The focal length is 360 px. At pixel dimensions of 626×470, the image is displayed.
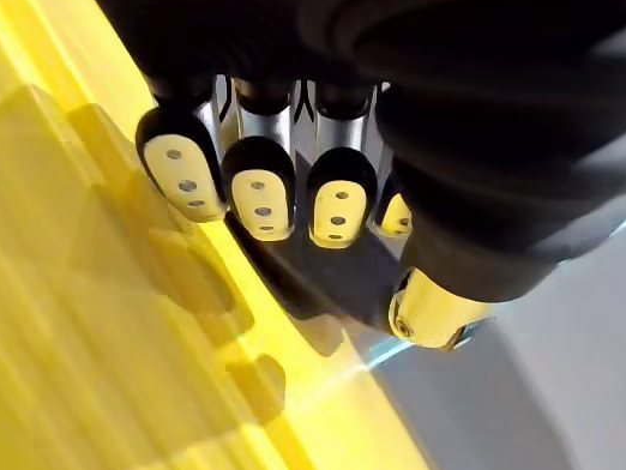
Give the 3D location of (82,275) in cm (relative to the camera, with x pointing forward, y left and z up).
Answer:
(9.0, 5.4, -1.0)

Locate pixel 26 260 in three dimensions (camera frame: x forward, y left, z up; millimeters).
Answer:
(88, 65, -6)

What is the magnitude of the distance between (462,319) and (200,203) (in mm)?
91

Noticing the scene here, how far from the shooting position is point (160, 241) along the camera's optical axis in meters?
0.10

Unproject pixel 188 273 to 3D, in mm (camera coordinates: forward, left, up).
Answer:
(104, 35, -11)

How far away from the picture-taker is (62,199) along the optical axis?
0.302 feet

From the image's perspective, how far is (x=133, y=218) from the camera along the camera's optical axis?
0.328 ft

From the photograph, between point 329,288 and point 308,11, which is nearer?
point 308,11

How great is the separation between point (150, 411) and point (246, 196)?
0.06m

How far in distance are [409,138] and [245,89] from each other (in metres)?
0.05

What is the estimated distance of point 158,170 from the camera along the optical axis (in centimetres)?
10.2

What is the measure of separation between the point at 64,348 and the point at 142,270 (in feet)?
0.07

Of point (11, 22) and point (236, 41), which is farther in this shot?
point (11, 22)

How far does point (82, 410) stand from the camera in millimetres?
83

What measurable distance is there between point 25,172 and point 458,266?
106 millimetres

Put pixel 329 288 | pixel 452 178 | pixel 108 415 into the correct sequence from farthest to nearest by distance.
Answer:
pixel 329 288 > pixel 108 415 > pixel 452 178

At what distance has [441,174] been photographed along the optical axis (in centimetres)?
6.4

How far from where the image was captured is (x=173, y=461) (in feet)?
0.28

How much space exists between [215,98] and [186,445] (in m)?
0.09

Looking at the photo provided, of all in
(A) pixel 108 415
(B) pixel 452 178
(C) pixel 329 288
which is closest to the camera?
(B) pixel 452 178

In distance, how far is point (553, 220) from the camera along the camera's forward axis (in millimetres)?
62

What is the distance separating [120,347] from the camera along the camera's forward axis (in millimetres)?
87

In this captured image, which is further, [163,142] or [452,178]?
[163,142]
